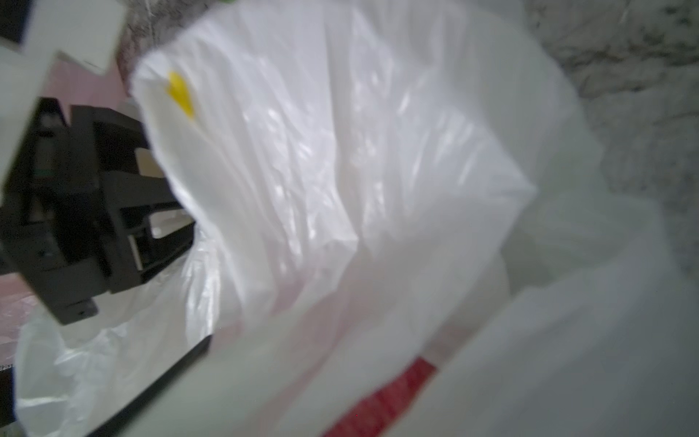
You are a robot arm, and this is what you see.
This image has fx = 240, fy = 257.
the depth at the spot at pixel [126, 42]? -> The spot at pixel [126, 42] sits about 31.0 cm away.
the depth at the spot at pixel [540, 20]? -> The spot at pixel [540, 20] sits about 10.7 cm away.
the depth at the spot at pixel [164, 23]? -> The spot at pixel [164, 23] sits about 26.7 cm away.
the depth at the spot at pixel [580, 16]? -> The spot at pixel [580, 16] sits about 10.2 cm away.
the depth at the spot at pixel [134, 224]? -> The spot at pixel [134, 224] sits about 11.9 cm away.
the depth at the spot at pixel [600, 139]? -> The spot at pixel [600, 139] sits about 9.7 cm away.
